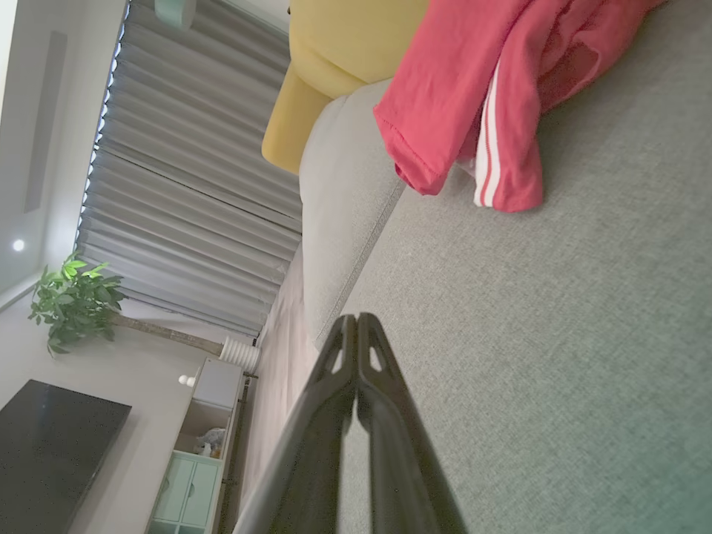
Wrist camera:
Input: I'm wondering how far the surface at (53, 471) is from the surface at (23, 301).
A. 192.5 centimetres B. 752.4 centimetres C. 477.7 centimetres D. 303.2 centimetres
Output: A.
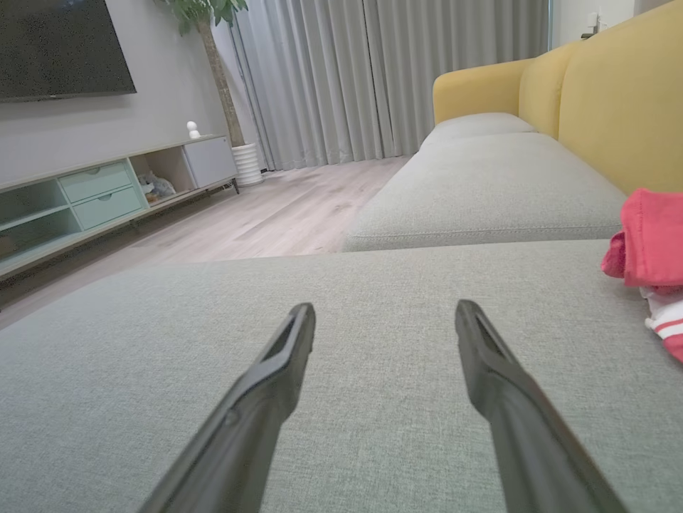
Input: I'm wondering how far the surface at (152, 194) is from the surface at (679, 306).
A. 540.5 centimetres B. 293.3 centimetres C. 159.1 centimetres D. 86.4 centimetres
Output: B.
